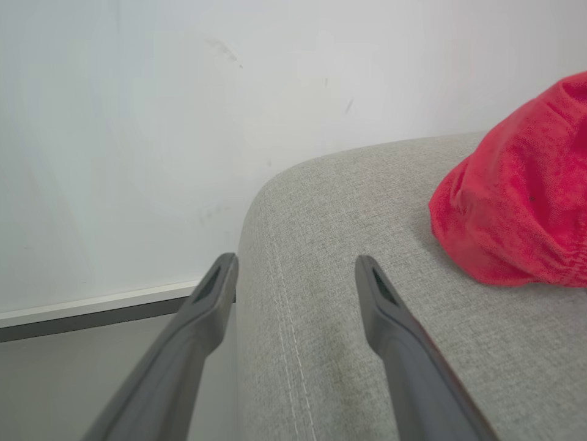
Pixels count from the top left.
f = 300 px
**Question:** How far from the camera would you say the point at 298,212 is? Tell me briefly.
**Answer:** Around 0.227 metres.

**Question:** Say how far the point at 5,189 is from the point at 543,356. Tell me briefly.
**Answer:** ~0.555 metres

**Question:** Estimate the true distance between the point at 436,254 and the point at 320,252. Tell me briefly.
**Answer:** Around 0.066 metres.

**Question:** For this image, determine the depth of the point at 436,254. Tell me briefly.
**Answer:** About 0.156 metres from the camera.

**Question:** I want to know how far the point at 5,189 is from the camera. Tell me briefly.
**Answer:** Approximately 0.384 metres.

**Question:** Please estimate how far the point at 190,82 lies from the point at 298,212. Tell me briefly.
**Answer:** approx 0.243 metres

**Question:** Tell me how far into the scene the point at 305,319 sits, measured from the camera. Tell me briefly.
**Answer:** I'd estimate 0.159 metres.

